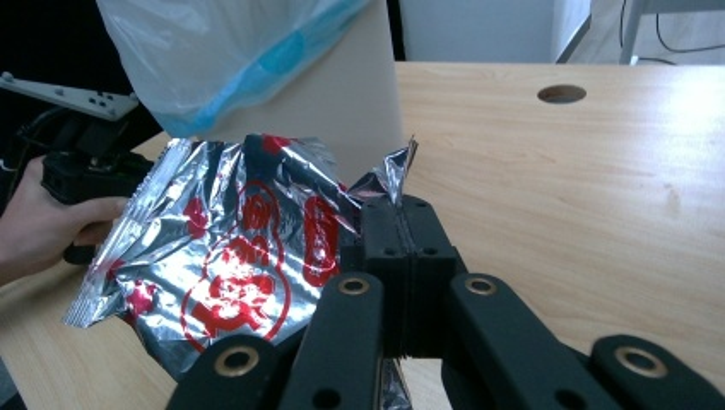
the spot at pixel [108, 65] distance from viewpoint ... 103.1 centimetres
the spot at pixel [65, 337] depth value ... 30.3 centimetres
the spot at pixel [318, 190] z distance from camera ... 11.8 centimetres
